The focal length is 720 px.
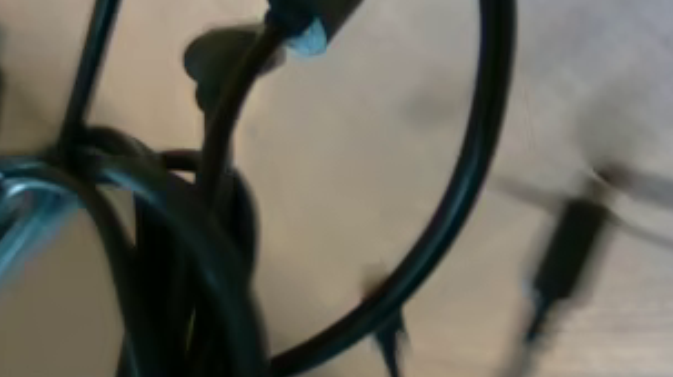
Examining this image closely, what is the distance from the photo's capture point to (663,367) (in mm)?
217

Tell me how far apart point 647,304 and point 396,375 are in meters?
0.296

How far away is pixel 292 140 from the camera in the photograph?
287mm

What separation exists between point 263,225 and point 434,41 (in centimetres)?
25.5

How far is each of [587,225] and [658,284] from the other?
2.4cm

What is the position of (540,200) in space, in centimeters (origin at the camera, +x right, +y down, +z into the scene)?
(5.2, 0.4, 19.6)

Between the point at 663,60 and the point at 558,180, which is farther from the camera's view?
the point at 558,180

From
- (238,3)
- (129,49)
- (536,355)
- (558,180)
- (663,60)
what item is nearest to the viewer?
(663,60)

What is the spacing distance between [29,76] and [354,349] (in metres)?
0.345

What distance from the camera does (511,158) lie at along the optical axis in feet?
0.623

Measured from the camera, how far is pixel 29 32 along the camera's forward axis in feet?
1.499

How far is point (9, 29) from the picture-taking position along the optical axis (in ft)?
1.626

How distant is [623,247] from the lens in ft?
0.611

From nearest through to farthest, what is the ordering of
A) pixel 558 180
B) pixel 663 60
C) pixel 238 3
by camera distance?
pixel 663 60 → pixel 558 180 → pixel 238 3

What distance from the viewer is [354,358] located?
528 mm

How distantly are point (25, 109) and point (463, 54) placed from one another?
2.166ft

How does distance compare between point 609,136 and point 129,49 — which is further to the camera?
point 129,49

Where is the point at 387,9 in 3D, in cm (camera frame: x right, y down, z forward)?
(1.1, -4.1, 17.8)

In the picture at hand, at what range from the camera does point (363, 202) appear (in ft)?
0.929

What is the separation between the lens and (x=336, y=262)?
0.370 metres

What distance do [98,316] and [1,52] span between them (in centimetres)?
27.6

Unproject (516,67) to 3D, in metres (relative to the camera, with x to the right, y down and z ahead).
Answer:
(0.037, -0.025, 0.163)
